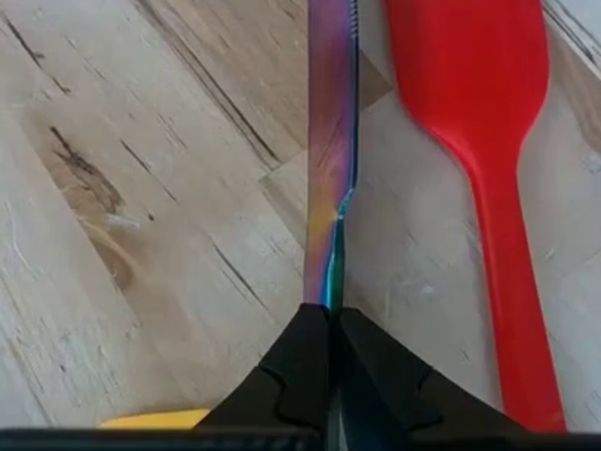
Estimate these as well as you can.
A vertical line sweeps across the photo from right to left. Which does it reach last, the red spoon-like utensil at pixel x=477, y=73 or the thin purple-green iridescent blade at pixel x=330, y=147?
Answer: the thin purple-green iridescent blade
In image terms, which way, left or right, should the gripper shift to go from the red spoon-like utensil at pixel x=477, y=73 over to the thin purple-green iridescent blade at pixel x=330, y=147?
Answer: left
